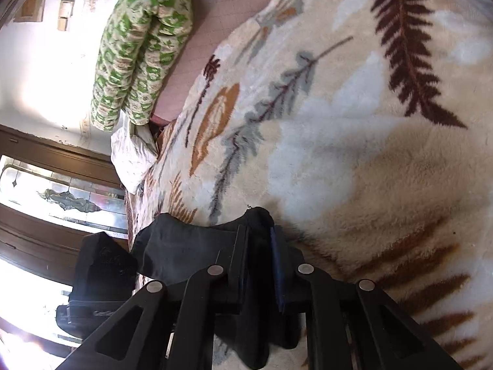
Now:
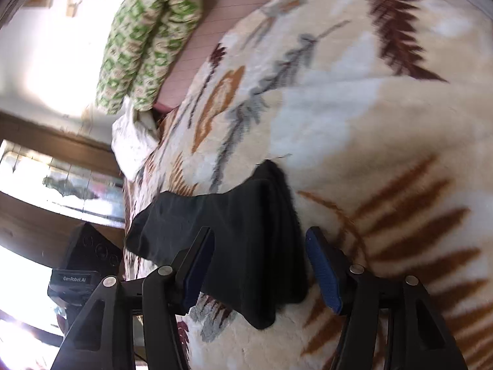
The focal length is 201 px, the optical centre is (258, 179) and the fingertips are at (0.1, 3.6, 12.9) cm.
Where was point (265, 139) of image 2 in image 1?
[263, 176]
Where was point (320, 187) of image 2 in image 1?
[320, 240]
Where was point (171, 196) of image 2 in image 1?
[170, 221]
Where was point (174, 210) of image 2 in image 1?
[175, 236]
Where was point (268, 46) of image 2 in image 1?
[264, 63]
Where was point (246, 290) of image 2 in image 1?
[244, 327]
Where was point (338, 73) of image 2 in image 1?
[341, 106]
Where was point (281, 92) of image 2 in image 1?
[278, 125]
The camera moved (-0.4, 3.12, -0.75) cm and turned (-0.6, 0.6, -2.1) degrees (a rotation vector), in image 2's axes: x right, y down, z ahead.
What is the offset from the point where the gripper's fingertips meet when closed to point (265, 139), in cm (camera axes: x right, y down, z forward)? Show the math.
Match in image 1: (263, 176)
Lens distortion: small
With the camera's turn undone = (263, 176) rotated by (0.6, -0.6, 2.1) degrees = (261, 174)
Disparity in y = 174 − 139 = 35 px
Pixels from centre = 174 − 179 = -5 px
Depth = (focal length × move down − pixels from centre × move ahead) / disparity = (201 × 3.12 − (-5) × (-0.75)) / 35 = (627.12 − 3.75) / 35 = 623.37 / 35 = 17.8 cm
Right of the camera = (x − centre x) × depth / focal length = (265 − 258) × 17.8 / 201 = 0.6 cm
Down from the camera = (y − centre y) × depth / focal length = (139 − 179) × 17.8 / 201 = -3.5 cm
Offset = (right, down, depth) − fingertips = (0.6, -3.5, 17.8) − (0.1, 3.6, 12.9) = (0.5, -7.1, 4.9) cm
Is that point where the fingertips would close? no
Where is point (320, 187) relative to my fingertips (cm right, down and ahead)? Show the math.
Match in image 1: (320, 240)
Lens distortion: small
With the camera's turn undone = (320, 240) rotated by (0.6, -0.6, 2.1) degrees = (315, 240)
Disparity in y = 240 − 187 = 53 px
Pixels from centre = 240 − 179 = 61 px
Depth = (focal length × move down − pixels from centre × move ahead) / disparity = (201 × 3.12 − 61 × (-0.75)) / 53 = (627.12 − (-45.75)) / 53 = 672.87 / 53 = 12.7 cm
Right of the camera ≈ 4.1 cm
Down from the camera ≈ 0.5 cm
Offset = (right, down, depth) − fingertips = (4.1, 0.5, 12.7) − (0.1, 3.6, 12.9) = (4.0, -3.1, -0.2) cm
Is that point where the fingertips would close? no
